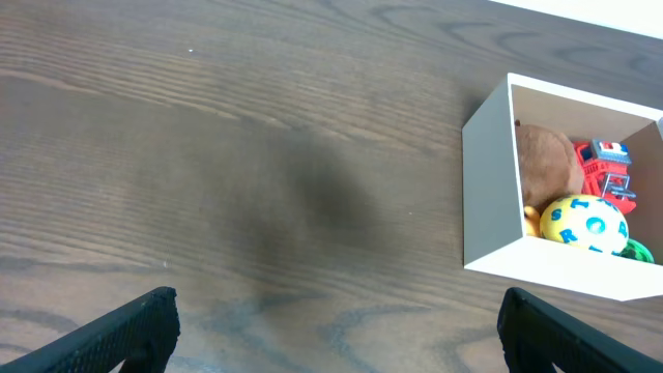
The off-center distance of the yellow ball from the gripper centerline is 21.3cm right.
The approach-axis offset between the TCP and the yellow ball is 17.2cm.
The lateral move that lines the hand up with the brown plush toy is 21.1cm right.
Along the gripper's pointing direction, the brown plush toy lies ahead of the fingertips by 22.9cm.
